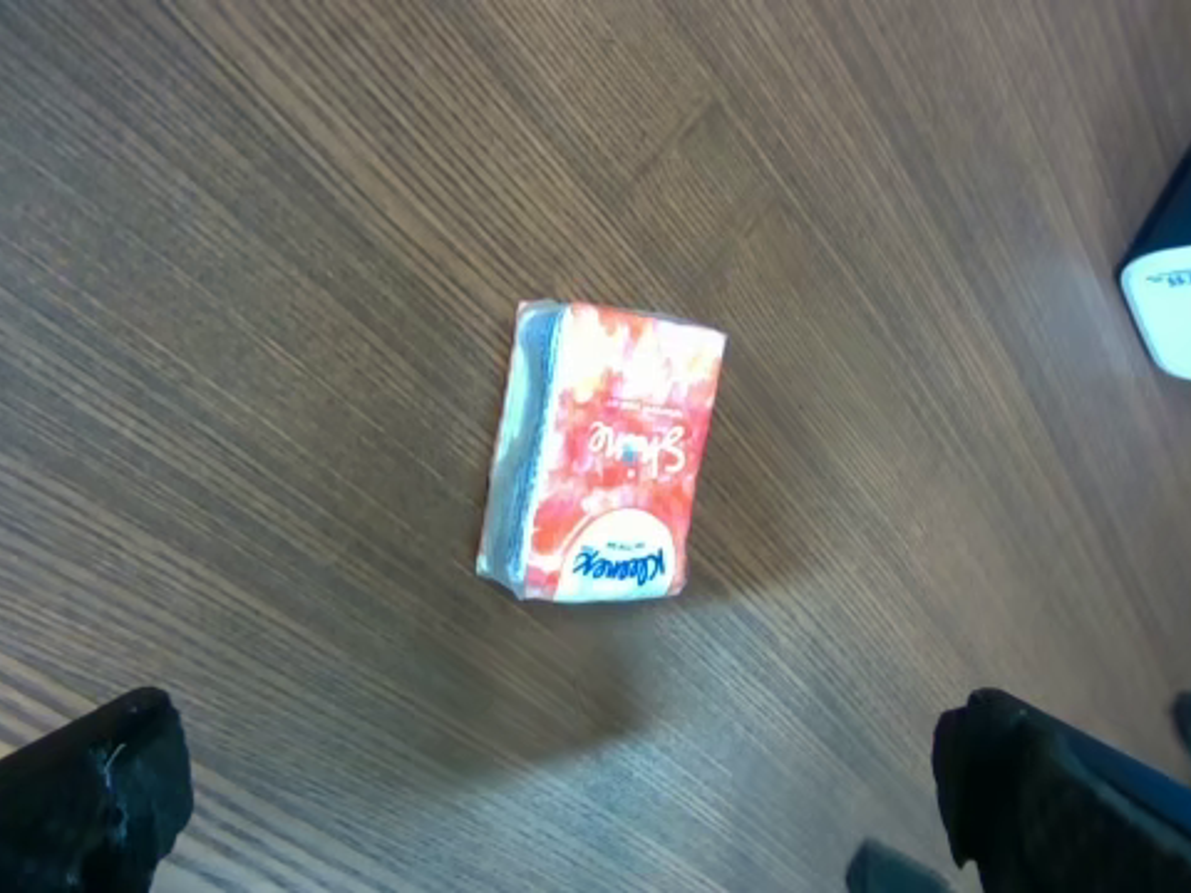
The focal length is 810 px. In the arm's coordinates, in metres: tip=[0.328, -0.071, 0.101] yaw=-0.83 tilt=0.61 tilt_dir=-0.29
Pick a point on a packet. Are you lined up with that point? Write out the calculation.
Packet: pixel (614, 370)
Where the gripper would land if lowered vertically: (323, 519)
Offset right in the picture ≈ 0.065 m
Offset up in the picture ≈ 0.035 m
Picture right, in the arm's axes = (cos(yaw), sin(yaw)) = (cos(-0.83), sin(-0.83)) = (0.675, -0.738)
Picture up, in the arm's axes = (-sin(yaw), cos(yaw)) = (0.738, 0.675)
Move = offset right × picture right + offset up × picture up = 0.065 × (0.675, -0.738) + 0.035 × (0.738, 0.675) = (0.070, -0.024) m
Target = tip + move = (0.328, -0.071) + (0.070, -0.024) = (0.398, -0.095) m
Distance to move = √(0.070² + (-0.024)²) = 0.074 m
Lined up (within 0.02 m)? 0.074 ≥ 0.02, so no
